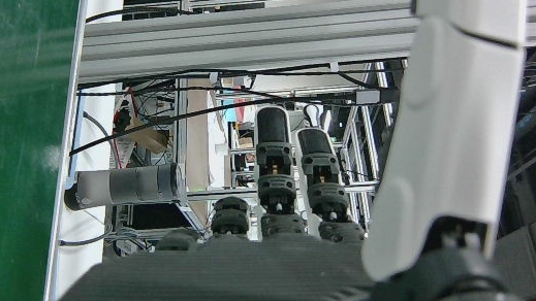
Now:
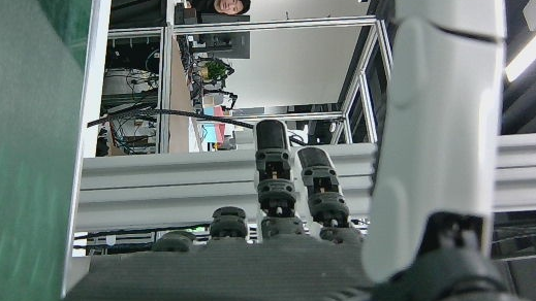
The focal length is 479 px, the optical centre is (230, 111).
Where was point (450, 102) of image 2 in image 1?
moved
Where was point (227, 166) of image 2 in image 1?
[209, 24]
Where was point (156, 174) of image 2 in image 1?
[152, 32]
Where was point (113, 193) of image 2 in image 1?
[118, 47]
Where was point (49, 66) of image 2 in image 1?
out of view
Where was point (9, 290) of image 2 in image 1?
out of view
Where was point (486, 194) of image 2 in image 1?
on the gripper
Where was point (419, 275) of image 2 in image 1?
on the gripper
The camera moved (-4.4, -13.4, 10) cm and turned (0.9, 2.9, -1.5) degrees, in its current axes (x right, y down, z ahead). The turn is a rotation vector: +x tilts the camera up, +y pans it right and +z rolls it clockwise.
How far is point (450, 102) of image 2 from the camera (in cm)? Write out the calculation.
Same point in image 1: it moved, so can't triangulate
Depth by eye: about 7.7 cm
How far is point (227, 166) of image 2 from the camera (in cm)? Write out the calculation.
Same point in image 1: (209, 24)
Lens distortion: small
Without the rotation = (209, 24) rotated by (-0.9, -2.9, 1.5) degrees = (187, 31)
Parallax in y = 31 - 166 = -135 px
Pixels from centre = 31 - 111 = -80 px
Depth = (focal length * move down - pixels from centre * move ahead) / parallax = (479 * (-13.4) - (-80) * 10) / (-135) = (-6418.6 - (-800)) / (-135) = -5618.6 / (-135) = 41.6 cm
